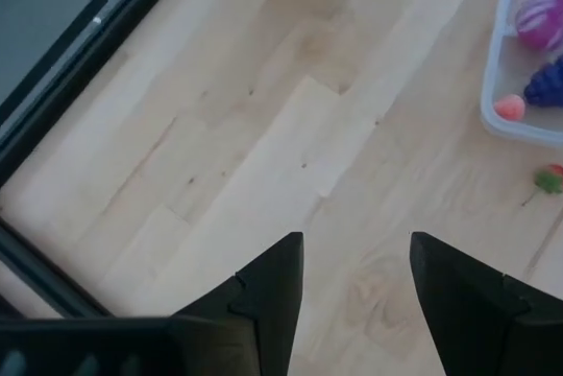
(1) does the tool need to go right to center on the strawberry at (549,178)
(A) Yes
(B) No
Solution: A
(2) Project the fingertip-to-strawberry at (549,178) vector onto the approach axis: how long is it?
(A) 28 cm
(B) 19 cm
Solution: B
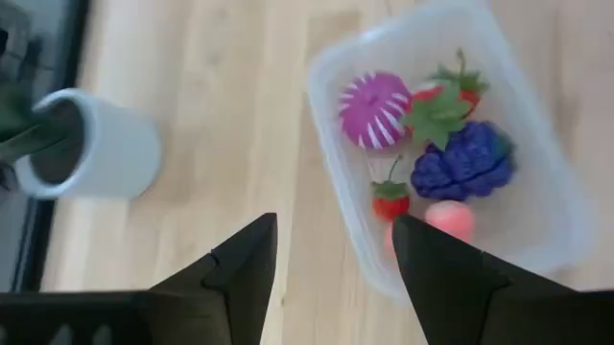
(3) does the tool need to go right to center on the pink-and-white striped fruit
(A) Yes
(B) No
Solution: A
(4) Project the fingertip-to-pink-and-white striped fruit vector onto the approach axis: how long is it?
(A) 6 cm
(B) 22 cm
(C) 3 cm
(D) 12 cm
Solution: D
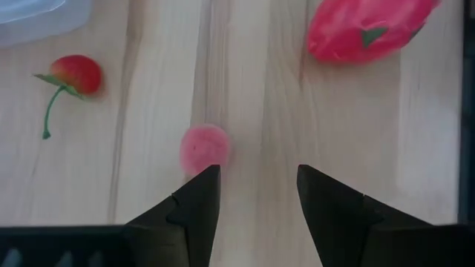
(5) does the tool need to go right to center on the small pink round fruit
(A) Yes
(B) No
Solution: B
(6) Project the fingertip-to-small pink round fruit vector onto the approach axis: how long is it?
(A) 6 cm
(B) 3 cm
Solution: B
